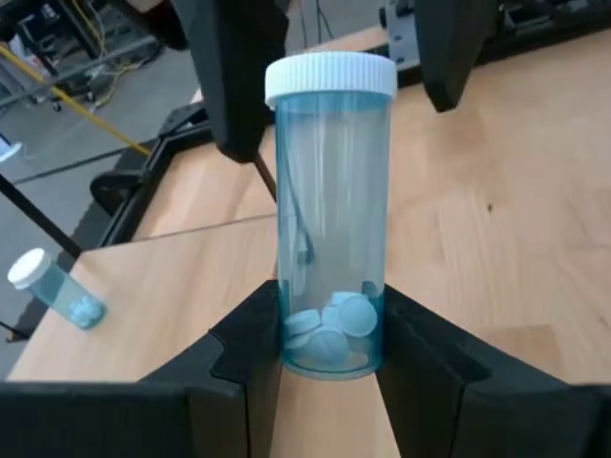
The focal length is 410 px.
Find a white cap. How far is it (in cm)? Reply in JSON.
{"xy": [335, 70], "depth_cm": 6.9}
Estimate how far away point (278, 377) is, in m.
0.09
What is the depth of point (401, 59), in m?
0.41
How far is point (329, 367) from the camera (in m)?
0.08
